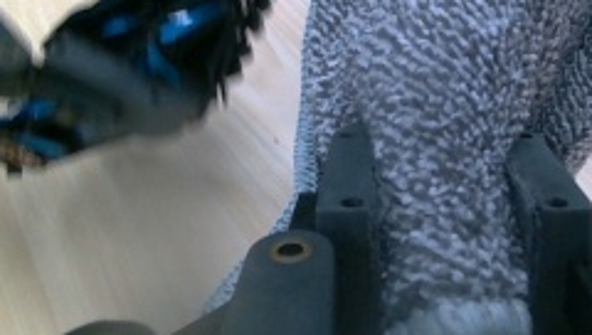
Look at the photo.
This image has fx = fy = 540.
Camera-to-point at x=8, y=67 range? 5.8 inches
In this picture, how far from the camera is the grey sock seen at x=492, y=45? 3.3 inches
Tell me the distance between the camera and the point at x=324, y=82. 4.6 inches
How far off is the point at x=386, y=176 from whoever took this picture? 3.4 inches
Order the point at x=585, y=80 and the point at x=519, y=264 by distance to the camera: which is closest? the point at x=519, y=264
Please tell me the depth of the point at x=573, y=294 as seen from the camera. 2.8 inches
Depth estimate for the point at x=432, y=70, please. 3.4 inches
distance the point at x=432, y=70 and the grey sock seen at x=492, y=45 0.4 inches
